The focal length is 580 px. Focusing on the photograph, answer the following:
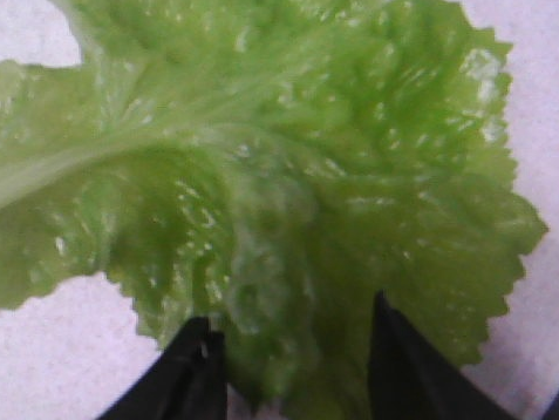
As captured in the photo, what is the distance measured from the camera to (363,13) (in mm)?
142

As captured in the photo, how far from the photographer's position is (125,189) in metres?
0.13

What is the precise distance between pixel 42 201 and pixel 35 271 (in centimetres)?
1.6

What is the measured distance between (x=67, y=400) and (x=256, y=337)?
0.05 meters

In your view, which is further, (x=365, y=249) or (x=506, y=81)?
(x=506, y=81)

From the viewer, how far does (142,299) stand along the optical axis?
0.424ft

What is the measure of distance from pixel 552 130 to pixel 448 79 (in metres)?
0.04

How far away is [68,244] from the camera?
128 mm

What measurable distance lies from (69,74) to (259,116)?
0.04 metres

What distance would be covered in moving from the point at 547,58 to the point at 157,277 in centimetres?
12.2

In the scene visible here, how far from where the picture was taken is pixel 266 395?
110 millimetres

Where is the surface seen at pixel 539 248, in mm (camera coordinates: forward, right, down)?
(152, 68, 10)

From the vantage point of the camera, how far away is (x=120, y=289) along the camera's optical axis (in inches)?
5.21

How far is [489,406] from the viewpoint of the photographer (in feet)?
0.26

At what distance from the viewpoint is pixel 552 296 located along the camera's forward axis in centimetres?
15.0

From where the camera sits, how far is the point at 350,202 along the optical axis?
12.9 centimetres

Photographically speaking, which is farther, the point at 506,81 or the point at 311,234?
the point at 506,81

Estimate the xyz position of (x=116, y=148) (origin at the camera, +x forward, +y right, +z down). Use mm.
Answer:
(128, -36, -14)

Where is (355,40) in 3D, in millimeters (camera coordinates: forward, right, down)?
(139, 18, -41)
